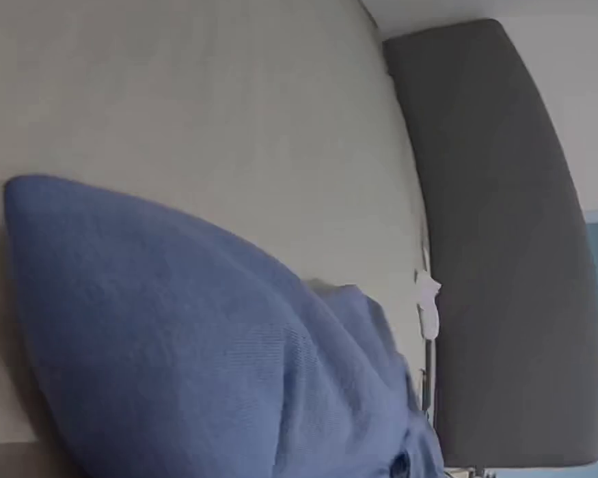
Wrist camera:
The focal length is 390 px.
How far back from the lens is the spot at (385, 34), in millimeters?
1497 millimeters
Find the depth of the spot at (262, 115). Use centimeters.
23.5 centimeters
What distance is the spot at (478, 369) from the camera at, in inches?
37.2 inches
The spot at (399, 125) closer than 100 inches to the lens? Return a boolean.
True
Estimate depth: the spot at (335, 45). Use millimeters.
518 millimeters
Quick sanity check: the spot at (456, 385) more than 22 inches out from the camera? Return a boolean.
True
